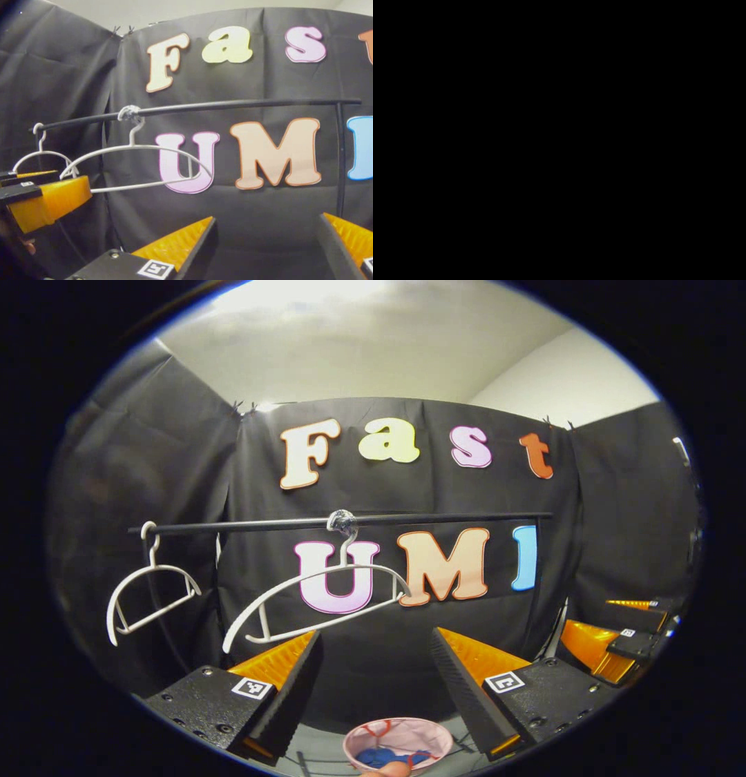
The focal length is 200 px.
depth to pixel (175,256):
10 cm
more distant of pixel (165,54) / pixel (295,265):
pixel (165,54)
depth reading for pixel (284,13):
64 cm
